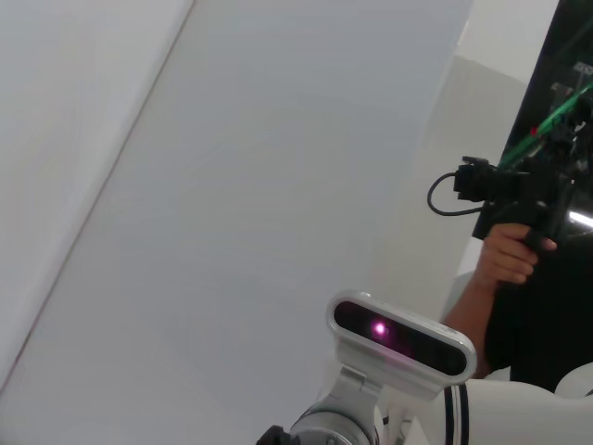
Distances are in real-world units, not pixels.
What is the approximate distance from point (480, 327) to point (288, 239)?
1.021 ft

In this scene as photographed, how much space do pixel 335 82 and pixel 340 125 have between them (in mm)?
57

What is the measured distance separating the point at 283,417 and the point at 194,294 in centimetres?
18.9

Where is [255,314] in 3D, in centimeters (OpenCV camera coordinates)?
(-4.5, 11.4, 71.5)

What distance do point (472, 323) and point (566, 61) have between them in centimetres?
237.9

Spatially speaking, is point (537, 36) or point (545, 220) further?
point (537, 36)

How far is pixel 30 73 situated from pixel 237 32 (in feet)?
1.02

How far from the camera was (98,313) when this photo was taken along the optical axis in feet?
2.34

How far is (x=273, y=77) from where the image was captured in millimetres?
746

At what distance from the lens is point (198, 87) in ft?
2.43

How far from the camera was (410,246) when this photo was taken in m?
1.38

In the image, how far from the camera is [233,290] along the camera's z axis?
0.72 metres

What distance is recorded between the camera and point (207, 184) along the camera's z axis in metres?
0.73

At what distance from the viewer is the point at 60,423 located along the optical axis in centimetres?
70.4

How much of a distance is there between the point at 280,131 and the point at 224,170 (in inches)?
3.51

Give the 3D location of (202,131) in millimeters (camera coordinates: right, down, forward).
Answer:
(-115, -123, 738)

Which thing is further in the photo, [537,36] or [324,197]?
[537,36]

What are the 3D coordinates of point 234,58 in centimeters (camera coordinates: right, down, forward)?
(-7.3, -21.9, 74.6)

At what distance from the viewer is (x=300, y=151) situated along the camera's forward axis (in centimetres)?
73.7

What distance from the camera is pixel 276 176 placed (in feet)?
2.41
